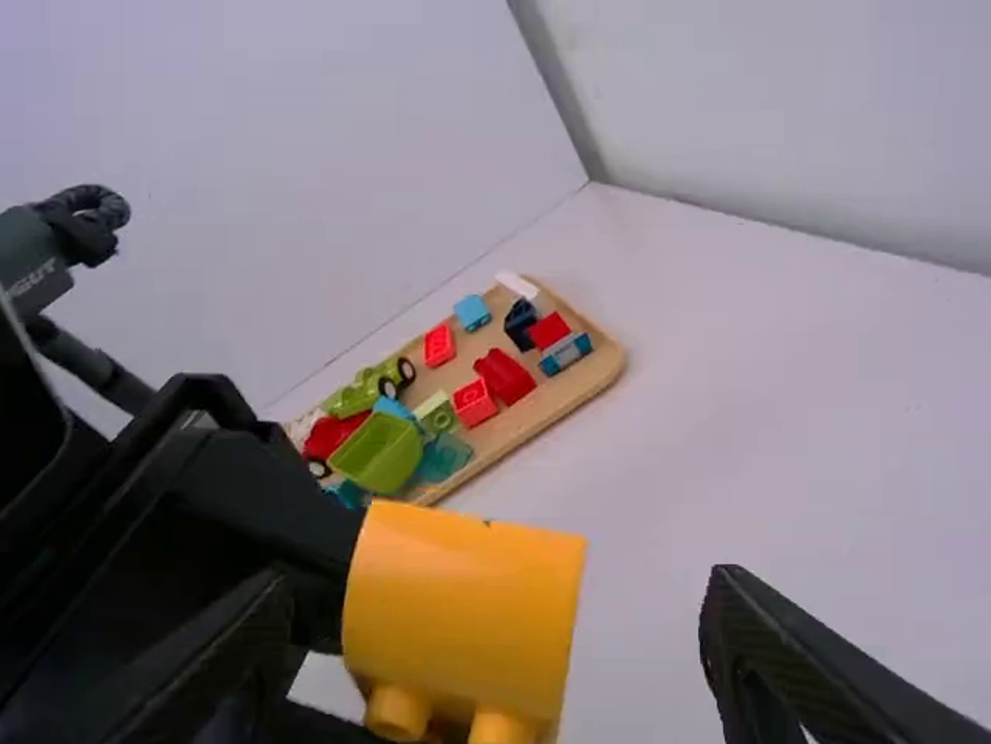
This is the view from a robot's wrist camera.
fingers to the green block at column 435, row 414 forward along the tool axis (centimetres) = 38.7
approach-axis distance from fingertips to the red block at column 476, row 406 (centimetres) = 37.9
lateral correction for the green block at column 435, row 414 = left
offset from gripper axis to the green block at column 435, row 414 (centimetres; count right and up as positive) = -5.5, -18.3
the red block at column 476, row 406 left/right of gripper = left
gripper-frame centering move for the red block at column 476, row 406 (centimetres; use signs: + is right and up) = -2.0, -17.1
